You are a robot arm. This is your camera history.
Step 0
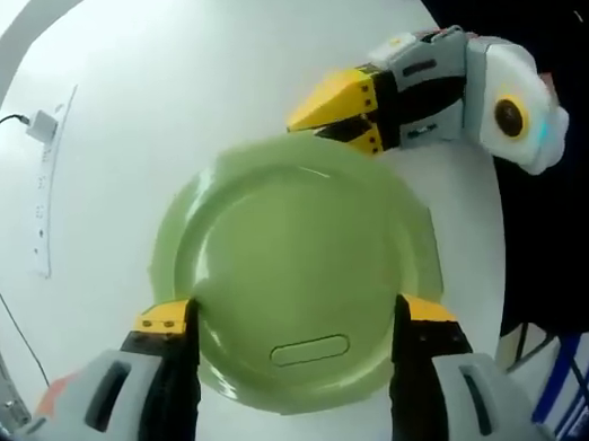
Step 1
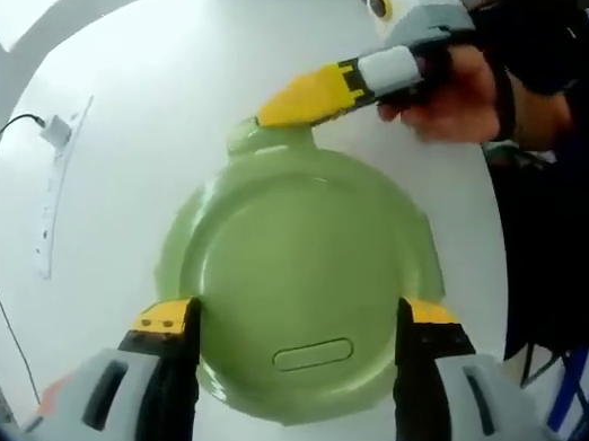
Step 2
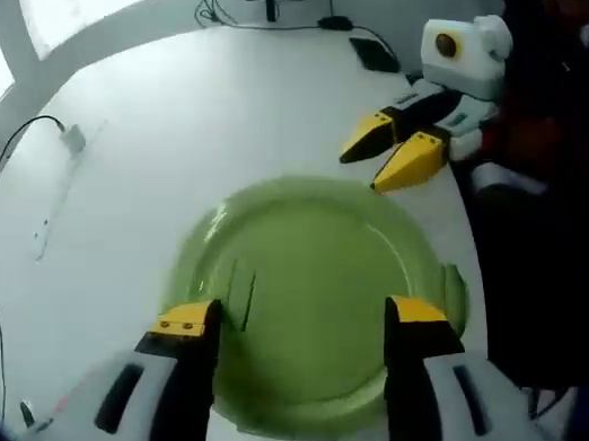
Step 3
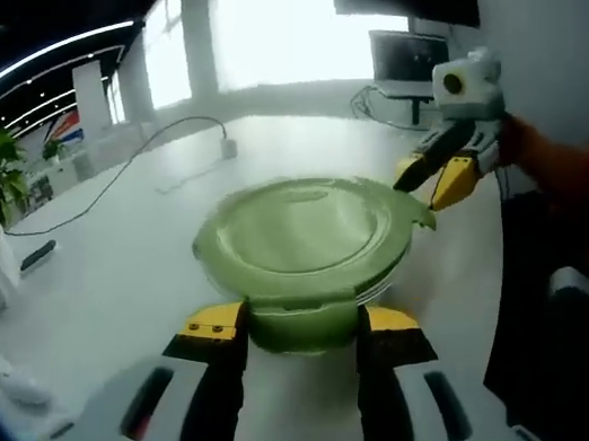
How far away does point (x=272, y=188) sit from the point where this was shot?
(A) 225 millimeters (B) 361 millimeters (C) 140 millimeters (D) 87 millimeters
A
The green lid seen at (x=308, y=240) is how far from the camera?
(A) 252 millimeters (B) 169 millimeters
B
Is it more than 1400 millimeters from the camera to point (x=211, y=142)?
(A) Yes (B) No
B
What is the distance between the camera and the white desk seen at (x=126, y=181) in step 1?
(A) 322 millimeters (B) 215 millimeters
B
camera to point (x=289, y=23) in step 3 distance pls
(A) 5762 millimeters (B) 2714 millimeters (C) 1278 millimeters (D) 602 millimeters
C
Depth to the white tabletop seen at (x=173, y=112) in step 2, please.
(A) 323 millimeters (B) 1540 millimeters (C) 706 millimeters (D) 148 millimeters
A
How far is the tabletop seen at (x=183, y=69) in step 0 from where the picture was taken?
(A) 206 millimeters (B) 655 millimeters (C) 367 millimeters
A
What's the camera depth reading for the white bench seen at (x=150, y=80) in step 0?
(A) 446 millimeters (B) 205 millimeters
B
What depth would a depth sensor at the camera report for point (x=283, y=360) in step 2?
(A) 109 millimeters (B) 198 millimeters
A
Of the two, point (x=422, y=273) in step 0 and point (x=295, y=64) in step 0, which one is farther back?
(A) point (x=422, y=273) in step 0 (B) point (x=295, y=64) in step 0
B
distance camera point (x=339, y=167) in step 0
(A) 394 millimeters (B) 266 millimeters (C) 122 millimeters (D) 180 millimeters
C
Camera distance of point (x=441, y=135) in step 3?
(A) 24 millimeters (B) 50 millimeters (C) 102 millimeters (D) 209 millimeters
D
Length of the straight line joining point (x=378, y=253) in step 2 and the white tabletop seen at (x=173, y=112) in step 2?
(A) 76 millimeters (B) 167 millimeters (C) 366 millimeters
C
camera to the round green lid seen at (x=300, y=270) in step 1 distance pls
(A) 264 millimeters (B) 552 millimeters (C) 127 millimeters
C
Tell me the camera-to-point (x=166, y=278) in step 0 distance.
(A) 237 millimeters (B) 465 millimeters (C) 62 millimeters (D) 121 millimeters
D
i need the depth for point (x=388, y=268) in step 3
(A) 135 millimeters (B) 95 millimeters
A
